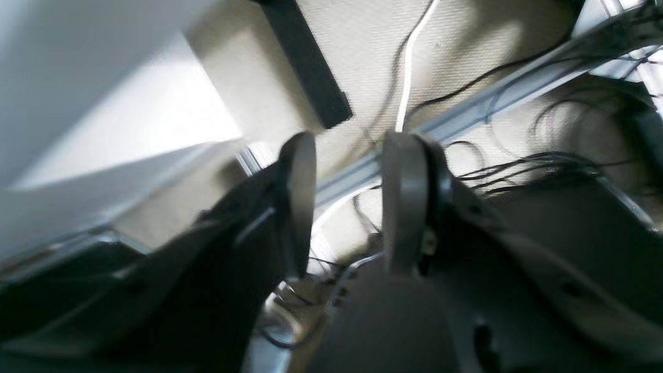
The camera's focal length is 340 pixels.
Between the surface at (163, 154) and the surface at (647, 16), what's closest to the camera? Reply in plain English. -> The surface at (647, 16) is nearer the lens.
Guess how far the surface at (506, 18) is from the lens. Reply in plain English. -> Somewhere near 0.652m.
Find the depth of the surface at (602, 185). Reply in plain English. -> 0.548m from the camera.
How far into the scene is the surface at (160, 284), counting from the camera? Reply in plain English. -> The surface at (160, 284) sits about 0.065m away.
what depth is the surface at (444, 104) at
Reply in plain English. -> Estimated at 0.756m.
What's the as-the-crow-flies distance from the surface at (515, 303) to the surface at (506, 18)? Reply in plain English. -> Approximately 0.759m.
